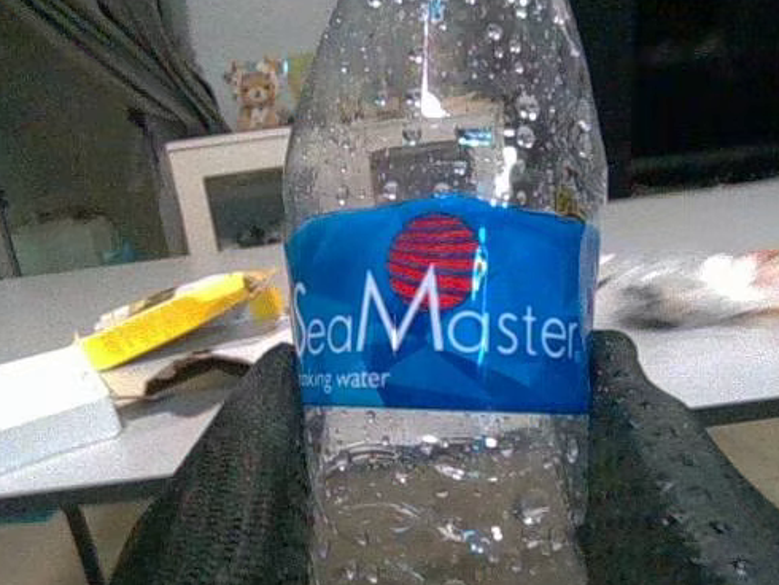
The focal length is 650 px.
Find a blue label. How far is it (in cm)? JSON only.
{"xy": [449, 302], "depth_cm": 7.8}
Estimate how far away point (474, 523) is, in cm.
8.0
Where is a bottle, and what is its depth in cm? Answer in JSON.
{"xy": [445, 167], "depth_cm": 8.3}
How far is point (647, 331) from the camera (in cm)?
51.2
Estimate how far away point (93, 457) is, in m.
0.441
